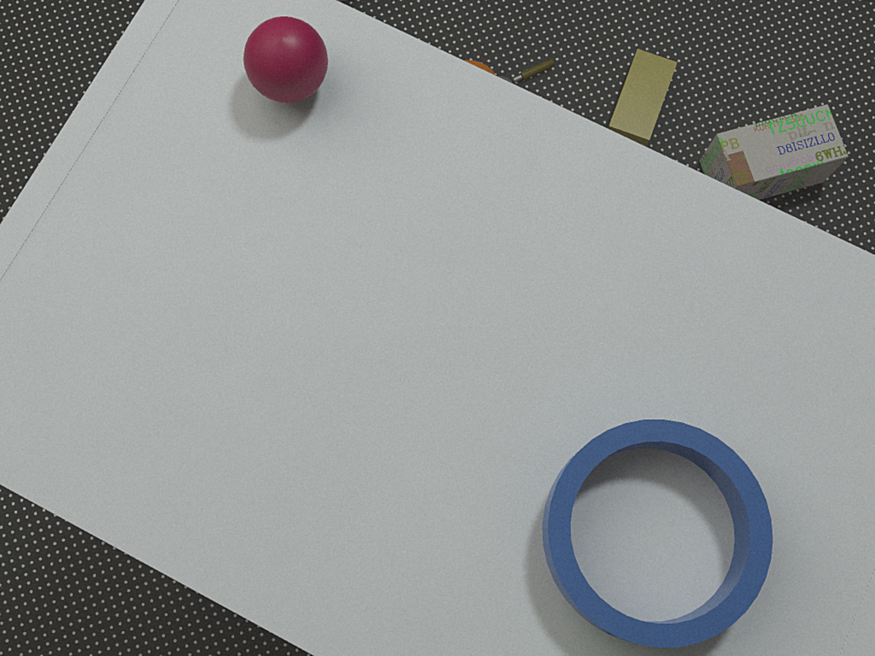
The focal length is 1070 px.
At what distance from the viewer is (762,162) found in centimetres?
111.4

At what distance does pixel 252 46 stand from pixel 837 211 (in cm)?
87.1

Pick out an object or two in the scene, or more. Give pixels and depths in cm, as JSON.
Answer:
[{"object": "block", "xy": [642, 96], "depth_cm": 118.1}]

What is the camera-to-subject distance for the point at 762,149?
3.668 feet

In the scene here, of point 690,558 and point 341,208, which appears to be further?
point 341,208

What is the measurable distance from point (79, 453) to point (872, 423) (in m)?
0.361

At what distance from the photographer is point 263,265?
0.502 metres

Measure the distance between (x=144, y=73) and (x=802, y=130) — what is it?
31.62 inches

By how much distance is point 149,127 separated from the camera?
0.518 m

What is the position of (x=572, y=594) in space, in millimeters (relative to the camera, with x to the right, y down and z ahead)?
(56, 111, 444)

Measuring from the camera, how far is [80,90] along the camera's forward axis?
3.974 ft

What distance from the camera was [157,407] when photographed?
486mm

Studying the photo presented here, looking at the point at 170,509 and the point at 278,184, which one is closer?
the point at 170,509

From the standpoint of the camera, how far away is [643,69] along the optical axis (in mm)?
1189

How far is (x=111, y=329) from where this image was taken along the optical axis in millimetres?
495

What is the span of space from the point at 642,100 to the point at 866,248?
0.972ft

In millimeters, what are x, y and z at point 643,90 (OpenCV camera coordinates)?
(229, -263, 1183)

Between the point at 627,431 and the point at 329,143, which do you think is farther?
the point at 329,143
